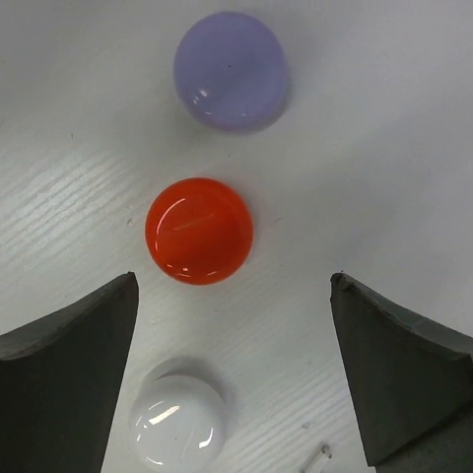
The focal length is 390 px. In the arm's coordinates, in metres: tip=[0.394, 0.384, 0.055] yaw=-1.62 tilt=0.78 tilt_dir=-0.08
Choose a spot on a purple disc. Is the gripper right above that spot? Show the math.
Purple disc: at (231, 71)
Spot straight below the gripper: (232, 269)
Gap right in the image ≈ 0.000 m
Gap up in the image ≈ 0.086 m
Image right, in the arm's axes = (cos(yaw), sin(yaw)) = (cos(-1.62), sin(-1.62)) = (-0.049, -0.999)
Image up, in the arm's axes = (-sin(yaw), cos(yaw)) = (0.999, -0.049)
Move = gap right × image right + gap up × image up = 0.000 × (-0.049, -0.999) + 0.086 × (0.999, -0.049) = (0.086, -0.004) m
Goal = tip + move = (0.394, 0.384) + (0.086, -0.004) = (0.480, 0.380) m
Length of the move = √(0.086² + (-0.004)²) = 0.086 m
Lined up (within 0.02 m)? 0.086 ≥ 0.02, so no
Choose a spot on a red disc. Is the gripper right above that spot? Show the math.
Red disc: at (199, 230)
Spot straight below the gripper: (232, 269)
Gap right in the image ≈ -0.014 m
Gap up in the image ≈ 0.018 m
Image right, in the arm's axes = (cos(yaw), sin(yaw)) = (cos(-1.62), sin(-1.62)) = (-0.049, -0.999)
Image up, in the arm's axes = (-sin(yaw), cos(yaw)) = (0.999, -0.049)
Move = gap right × image right + gap up × image up = -0.014 × (-0.049, -0.999) + 0.018 × (0.999, -0.049) = (0.019, 0.013) m
Goal = tip + move = (0.394, 0.384) + (0.019, 0.013) = (0.413, 0.397) m
Length of the move = √(0.019² + 0.013²) = 0.023 m
Lined up (within 0.02 m)? 0.023 ≥ 0.02, so no
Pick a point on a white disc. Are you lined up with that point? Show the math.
White disc: at (177, 424)
Spot straight below the gripper: (232, 269)
Gap right in the image ≈ -0.026 m
Gap up in the image ≈ -0.078 m
Image right, in the arm's axes = (cos(yaw), sin(yaw)) = (cos(-1.62), sin(-1.62)) = (-0.049, -0.999)
Image up, in the arm's axes = (-sin(yaw), cos(yaw)) = (0.999, -0.049)
Move = gap right × image right + gap up × image up = -0.026 × (-0.049, -0.999) + (-0.078) × (0.999, -0.049) = (-0.077, 0.030) m
Goal = tip + move = (0.394, 0.384) + (-0.077, 0.030) = (0.317, 0.414) m
Length of the move = √((-0.077)² + 0.030²) = 0.083 m
Lined up (within 0.02 m)? 0.083 ≥ 0.02, so no
